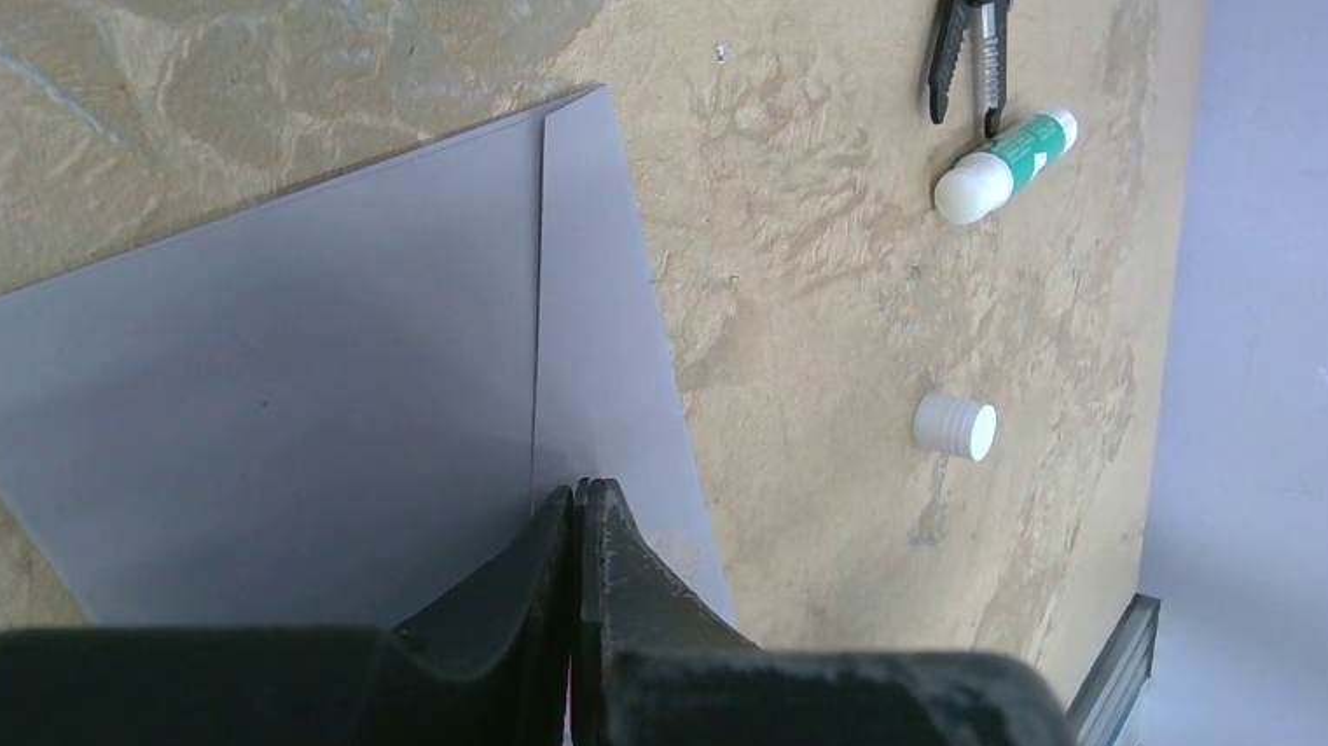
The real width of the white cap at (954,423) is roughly 1.9 cm.
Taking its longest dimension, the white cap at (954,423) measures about 2.7 cm.
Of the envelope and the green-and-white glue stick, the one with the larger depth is the green-and-white glue stick.
